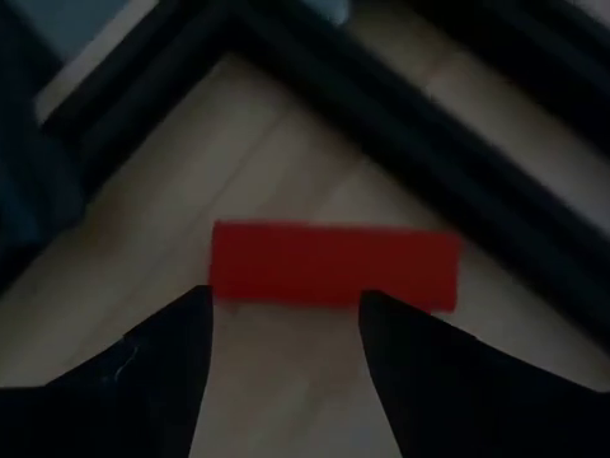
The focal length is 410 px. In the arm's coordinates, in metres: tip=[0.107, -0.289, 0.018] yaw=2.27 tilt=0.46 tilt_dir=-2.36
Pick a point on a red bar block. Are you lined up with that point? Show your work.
Red bar block: at (334, 265)
Going straight down, the gripper lands at: (289, 298)
Gap right in the image ≈ 0.015 m
Gap up in the image ≈ 0.010 m
Image right, in the arm's axes = (cos(yaw), sin(yaw)) = (cos(2.27), sin(2.27)) = (-0.644, 0.765)
Image up, in the arm's axes = (-sin(yaw), cos(yaw)) = (-0.765, -0.644)
Move = gap right × image right + gap up × image up = 0.015 × (-0.644, 0.765) + 0.010 × (-0.765, -0.644) = (-0.017, 0.005) m
New position = tip + move = (0.107, -0.289) + (-0.017, 0.005) = (0.090, -0.284) m
Length of the move = √((-0.017)² + 0.005²) = 0.018 m
Lined up (within 0.02 m)? 0.018 < 0.02, so yes
